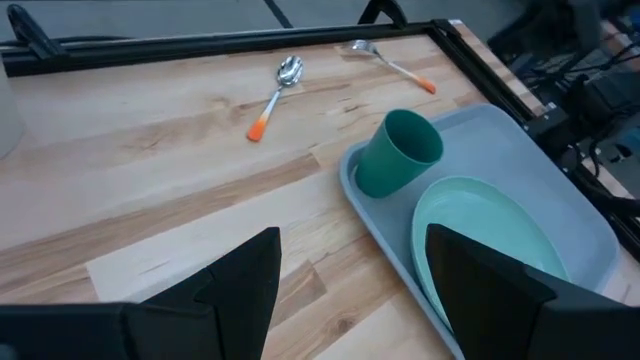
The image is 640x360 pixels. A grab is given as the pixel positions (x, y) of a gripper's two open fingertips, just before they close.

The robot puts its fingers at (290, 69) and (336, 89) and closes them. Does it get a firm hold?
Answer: No

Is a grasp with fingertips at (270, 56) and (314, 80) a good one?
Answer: Yes

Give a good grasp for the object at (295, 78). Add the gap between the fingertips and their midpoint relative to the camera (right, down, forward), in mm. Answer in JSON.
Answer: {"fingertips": [[269, 59], [311, 82]], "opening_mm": 73, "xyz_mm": [-49, -173, 500]}

